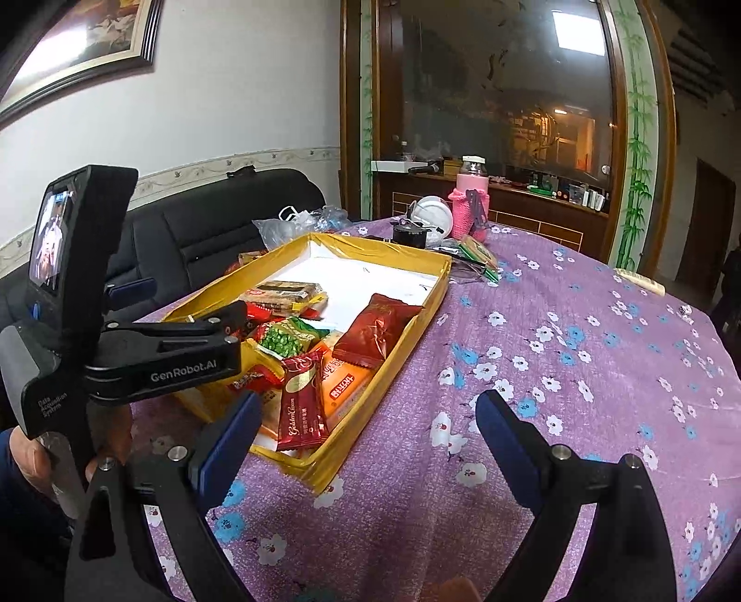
> Is the larger dark red snack packet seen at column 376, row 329 broader than 2 cm?
yes
> To be placed on the red wrapper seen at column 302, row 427, does the larger dark red snack packet have to go down or up in the frame?
down
